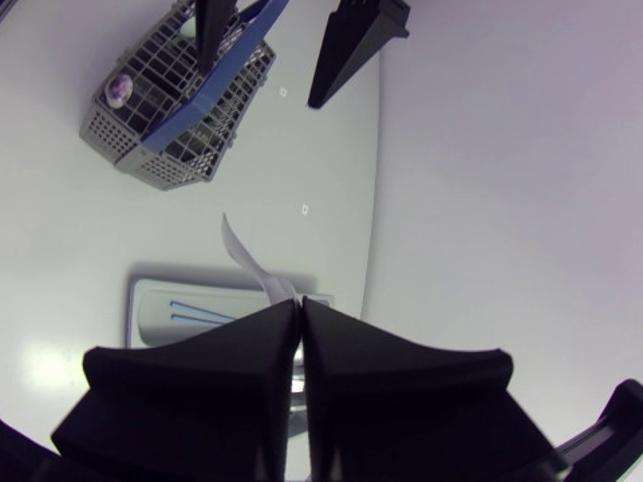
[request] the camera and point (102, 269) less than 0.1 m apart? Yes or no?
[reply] No
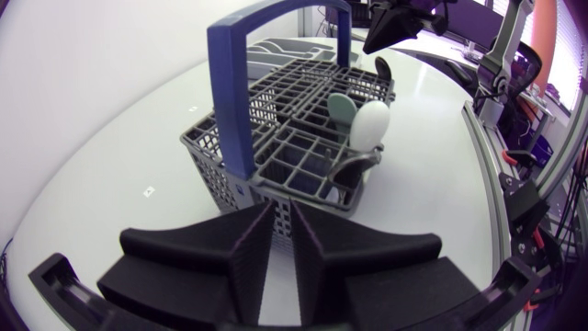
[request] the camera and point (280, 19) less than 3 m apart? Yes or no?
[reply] Yes
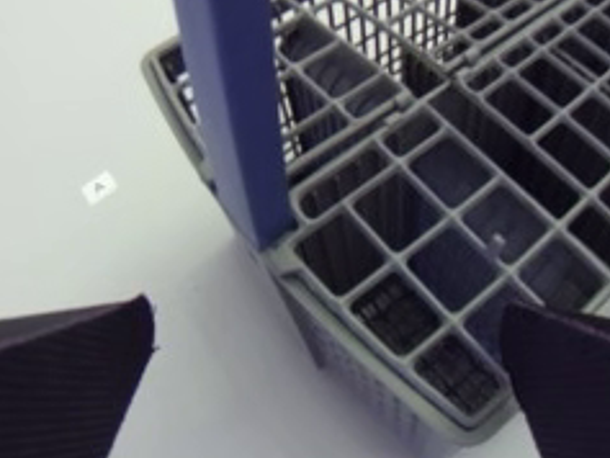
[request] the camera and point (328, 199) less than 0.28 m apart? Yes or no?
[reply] Yes
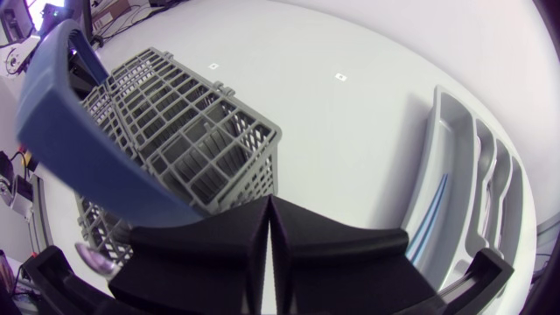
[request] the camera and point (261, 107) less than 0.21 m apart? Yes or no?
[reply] No
